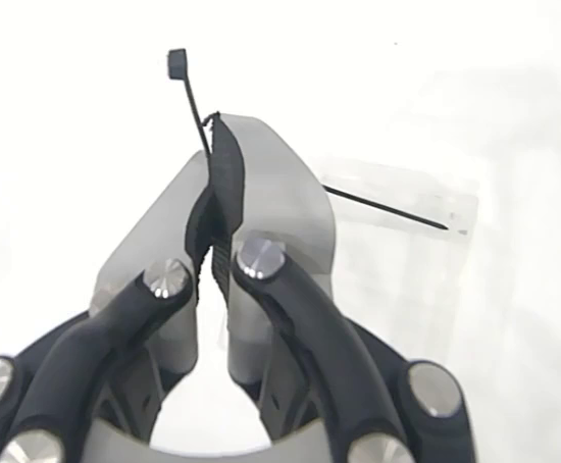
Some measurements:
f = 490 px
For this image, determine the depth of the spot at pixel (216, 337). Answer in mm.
About 267 mm.
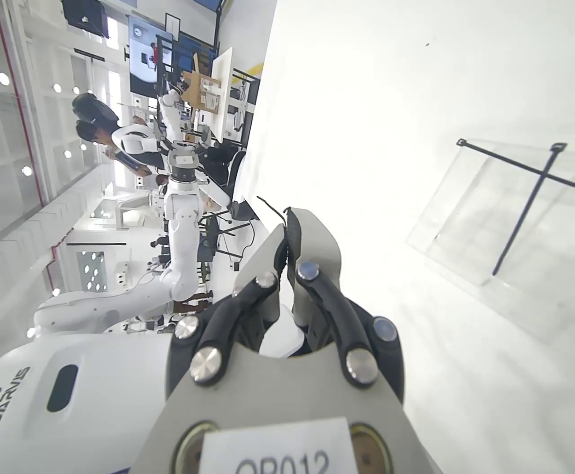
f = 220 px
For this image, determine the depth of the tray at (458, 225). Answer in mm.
About 187 mm.
